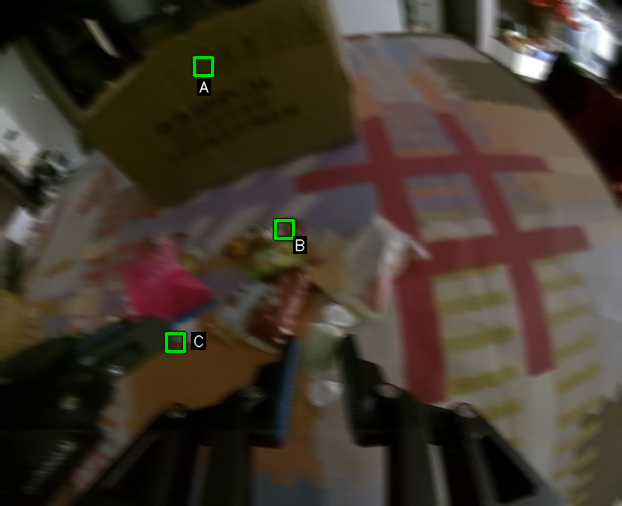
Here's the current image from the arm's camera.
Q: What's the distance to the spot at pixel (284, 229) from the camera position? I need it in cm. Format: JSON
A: {"answer_cm": 19.1}
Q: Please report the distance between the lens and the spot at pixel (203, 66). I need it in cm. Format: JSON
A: {"answer_cm": 13.9}
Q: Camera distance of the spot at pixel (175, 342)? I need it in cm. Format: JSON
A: {"answer_cm": 18.3}
